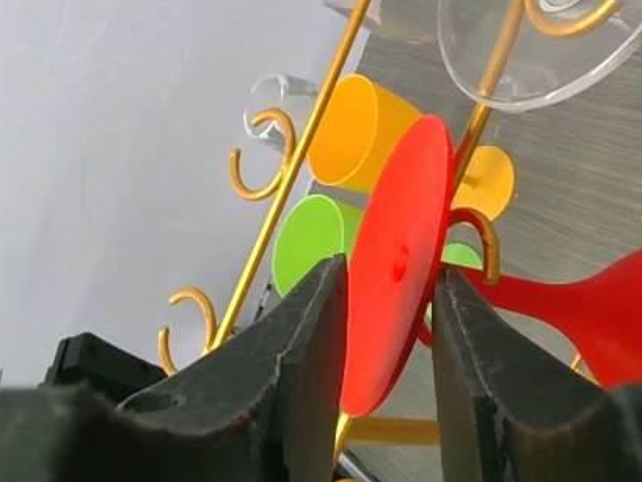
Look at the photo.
Query: the camera and pixel (186, 463) less than 10 centimetres apart?
Result: yes
Query: Taking depth into account, what's the distance between pixel (170, 112) and pixel (94, 295)? [centimetres] Round it. Spell it out.
Result: twenty-two centimetres
Query: Depth-wise, how much farther is pixel (369, 69) than pixel (405, 407)? [centimetres] Round it. Spell it out.
Result: fourteen centimetres
Query: Which lies at the greater depth: pixel (548, 280) or pixel (170, 112)?
Result: pixel (170, 112)
Query: What's the distance to pixel (547, 220) from the camera position? [centimetres] Round it. Spell it out.
Result: fifty-four centimetres
Query: Checking: how far is pixel (94, 295) from my camera right now? [centimetres] Round it. Spell it out.
Result: eighty centimetres
Query: how far pixel (548, 280) from pixel (369, 69)
[centimetres] Round it. Spell it out.
Result: thirty-five centimetres
Query: Find the distance between pixel (405, 407) and pixel (547, 220). [centimetres] Round it. Spell it out.
Result: twenty-two centimetres
